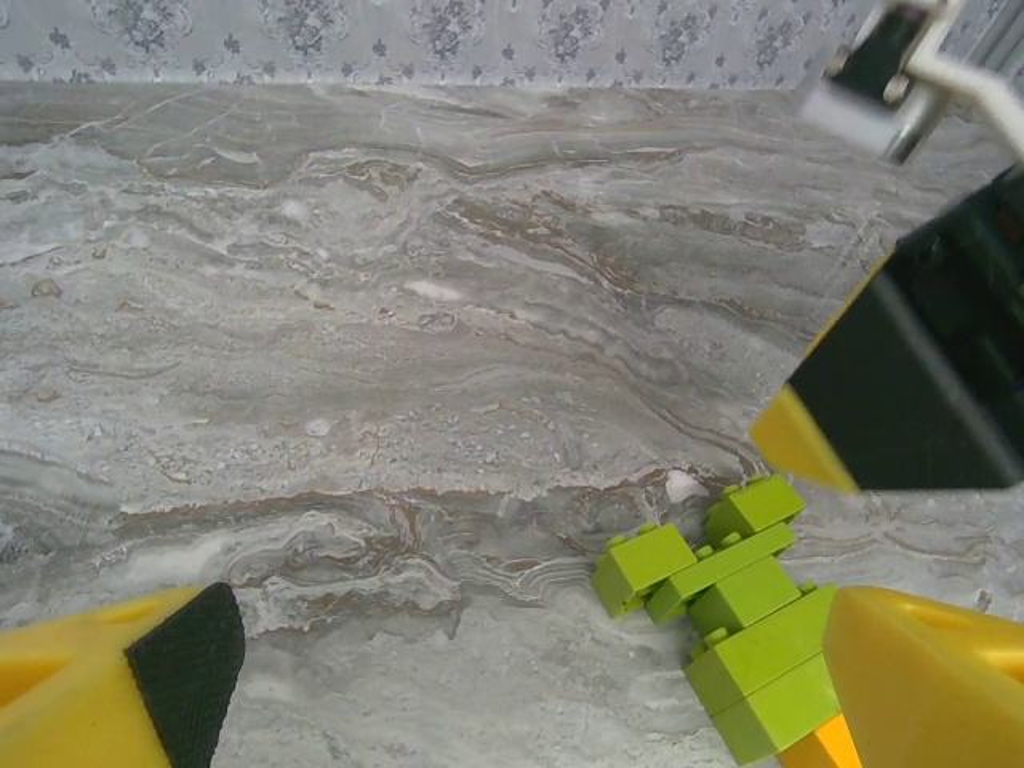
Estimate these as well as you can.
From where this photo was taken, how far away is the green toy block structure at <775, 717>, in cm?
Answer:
Roughly 21.6 centimeters from the viewpoint.
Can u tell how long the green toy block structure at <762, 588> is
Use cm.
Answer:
Approximately 4.2 centimeters.
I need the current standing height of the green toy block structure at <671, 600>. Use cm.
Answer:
Its top is 3.3 centimeters up.
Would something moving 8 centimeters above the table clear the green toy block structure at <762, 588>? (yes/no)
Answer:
Yes.
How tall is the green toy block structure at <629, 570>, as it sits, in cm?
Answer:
I'd say 3.3 centimeters.
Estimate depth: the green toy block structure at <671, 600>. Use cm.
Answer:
Maybe 24.6 centimeters.
